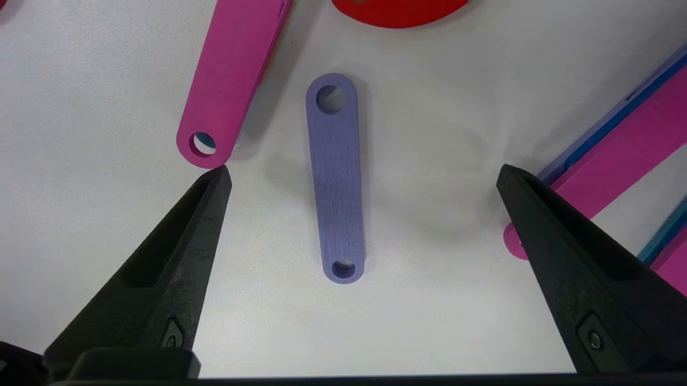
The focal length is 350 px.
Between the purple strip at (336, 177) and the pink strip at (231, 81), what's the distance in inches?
2 inches

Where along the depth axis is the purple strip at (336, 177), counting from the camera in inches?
5 inches

